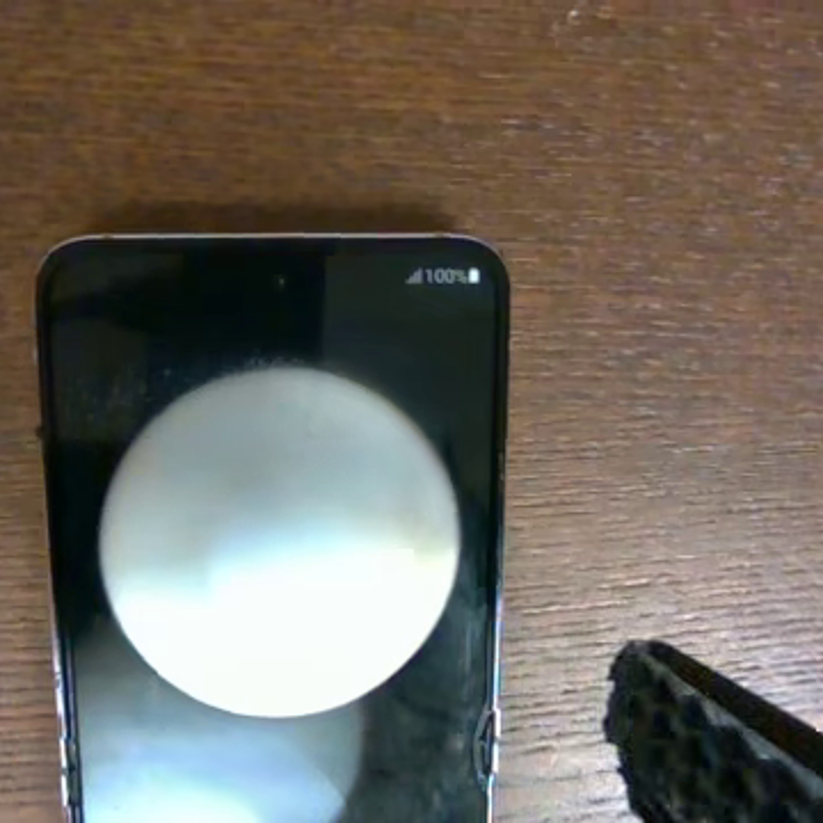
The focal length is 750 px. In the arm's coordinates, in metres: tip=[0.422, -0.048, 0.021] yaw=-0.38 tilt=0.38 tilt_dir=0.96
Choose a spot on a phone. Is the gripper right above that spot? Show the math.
Phone: at (284, 721)
Spot straight below the gripper: (286, 614)
Offset right in the picture ≈ -0.001 m
Offset up in the picture ≈ -0.019 m
Picture right, in the arm's axes = (cos(yaw), sin(yaw)) = (cos(-0.38), sin(-0.38)) = (0.929, -0.371)
Picture up, in the arm's axes = (-sin(yaw), cos(yaw)) = (0.371, 0.929)
Move = offset right * picture right + offset up * picture up = -0.001 * (0.929, -0.371) + (-0.019) * (0.371, 0.929) = (-0.008, -0.017) m
Target = tip + move = (0.422, -0.048) + (-0.008, -0.017) = (0.414, -0.065) m
Length of the move = sqrt((-0.008)^2 + (-0.017)^2) = 0.019 m
Lined up (within 0.02 m)? 0.019 < 0.02, so yes
